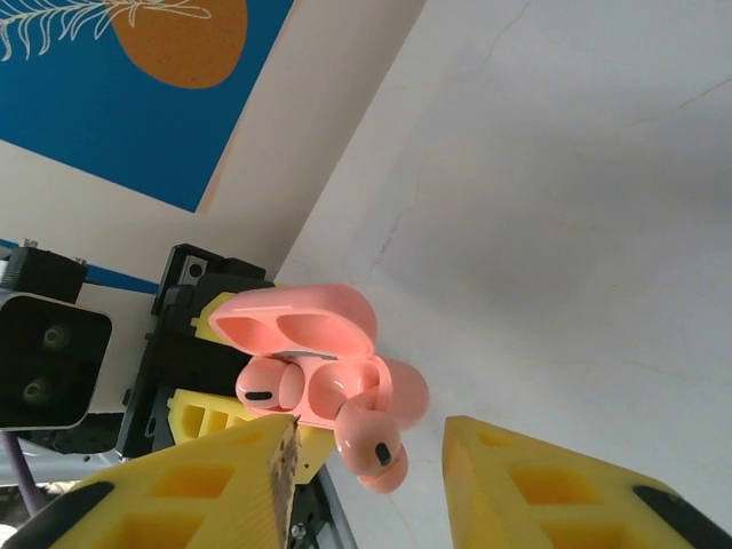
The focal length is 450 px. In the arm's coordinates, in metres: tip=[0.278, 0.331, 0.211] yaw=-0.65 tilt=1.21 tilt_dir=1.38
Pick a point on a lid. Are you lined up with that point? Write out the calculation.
Lid: at (321, 319)
Spot straight below the gripper: (708, 491)
Offset right in the picture ~ -0.020 m
Offset up in the picture ~ 0.033 m
Picture right, in the arm's axes = (cos(yaw), sin(yaw)) = (cos(-0.65), sin(-0.65)) = (0.796, -0.605)
Picture up, in the arm's axes = (-sin(yaw), cos(yaw)) = (0.605, 0.796)
Move = offset right * picture right + offset up * picture up = -0.020 * (0.796, -0.605) + 0.033 * (0.605, 0.796) = (0.004, 0.038) m
Target = tip + move = (0.278, 0.331) + (0.004, 0.038) = (0.282, 0.369) m
Length of the move = sqrt(0.004**2 + 0.038**2) = 0.038 m
Lined up (within 0.02 m)? 0.038 >= 0.02, so no
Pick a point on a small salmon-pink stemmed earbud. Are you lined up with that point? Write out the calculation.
Small salmon-pink stemmed earbud: at (270, 383)
Spot straight below the gripper: (708, 491)
Offset right in the picture ~ -0.044 m
Offset up in the picture ~ 0.020 m
Picture right, in the arm's axes = (cos(yaw), sin(yaw)) = (cos(-0.65), sin(-0.65)) = (0.796, -0.605)
Picture up, in the arm's axes = (-sin(yaw), cos(yaw)) = (0.605, 0.796)
Move = offset right * picture right + offset up * picture up = -0.044 * (0.796, -0.605) + 0.020 * (0.605, 0.796) = (-0.023, 0.043) m
Target = tip + move = (0.278, 0.331) + (-0.023, 0.043) = (0.255, 0.374) m
Length of the move = sqrt((-0.023)**2 + 0.043**2) = 0.049 m
Lined up (within 0.02 m)? 0.049 >= 0.02, so no
